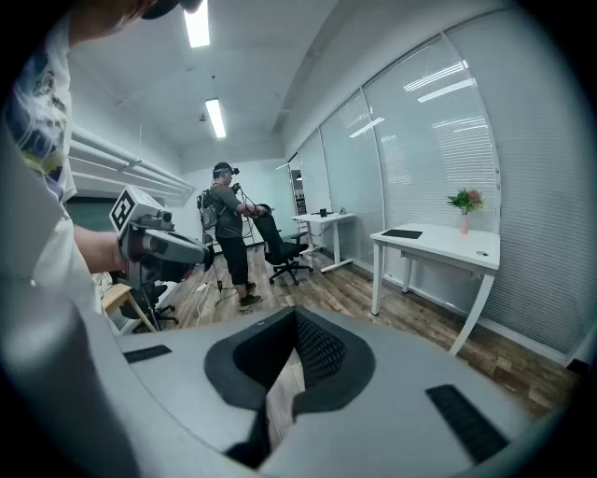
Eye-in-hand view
In terms of distance to the camera, which is greater: the surface at [210, 304] or the surface at [187, 220]? Answer in JSON. Answer: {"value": "surface at [187, 220]"}
Distance of the surface at [378, 299] from the lens, in feet? Answer in JSON. Answer: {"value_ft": 3.8}
How much is the distance from the surface at [187, 220] to the surface at [212, 151], in feet? Answer in JSON. Answer: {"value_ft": 7.5}
Need to know the nearer one: the surface at [215, 275] or the surface at [212, 151]. Answer in JSON. Answer: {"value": "surface at [215, 275]"}
What's the depth of the surface at [223, 151] in this frame, in feet? Answer in JSON. Answer: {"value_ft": 12.3}
In this picture, how far from the camera is the surface at [187, 161], in feet? Answer in JSON. Answer: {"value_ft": 11.3}
What is the direct line distance between the surface at [215, 275] and the surface at [187, 161], in feet? Answer in JSON. Answer: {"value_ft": 12.2}
Next, the distance between the surface at [210, 304] and the surface at [223, 151]. Measure in feet. Answer in JSON. Answer: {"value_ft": 14.1}
